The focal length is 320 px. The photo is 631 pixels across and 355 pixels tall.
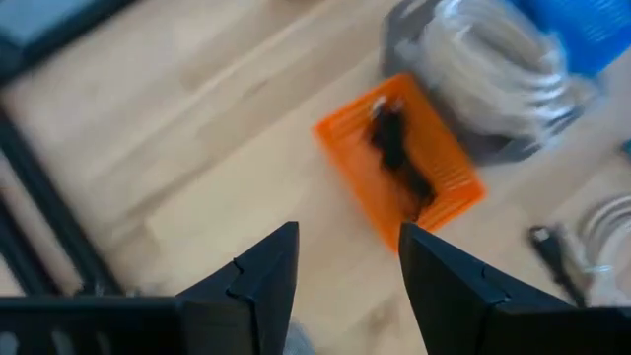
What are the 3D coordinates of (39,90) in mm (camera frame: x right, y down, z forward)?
(-343, -111, 389)

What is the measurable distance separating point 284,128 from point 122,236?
22.3cm

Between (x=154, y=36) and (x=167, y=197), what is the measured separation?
0.678ft

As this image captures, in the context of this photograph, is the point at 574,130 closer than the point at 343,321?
No

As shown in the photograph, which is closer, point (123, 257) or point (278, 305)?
point (278, 305)

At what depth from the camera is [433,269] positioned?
0.080m

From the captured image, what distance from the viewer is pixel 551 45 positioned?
311 millimetres

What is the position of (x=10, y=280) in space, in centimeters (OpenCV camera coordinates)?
(-33.2, 10.8, 34.1)

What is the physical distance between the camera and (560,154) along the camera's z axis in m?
0.378

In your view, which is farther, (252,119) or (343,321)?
(252,119)

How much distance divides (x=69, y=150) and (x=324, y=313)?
35.6 cm

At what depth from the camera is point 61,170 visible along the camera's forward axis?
1.227 ft

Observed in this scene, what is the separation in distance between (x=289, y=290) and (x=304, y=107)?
320mm

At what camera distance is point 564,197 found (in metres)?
0.370

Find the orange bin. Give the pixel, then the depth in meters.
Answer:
[399,162], 0.360 meters

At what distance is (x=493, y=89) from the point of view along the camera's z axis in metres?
0.269

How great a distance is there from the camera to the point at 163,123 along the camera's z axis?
0.383 meters

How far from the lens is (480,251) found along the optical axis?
36.0 centimetres
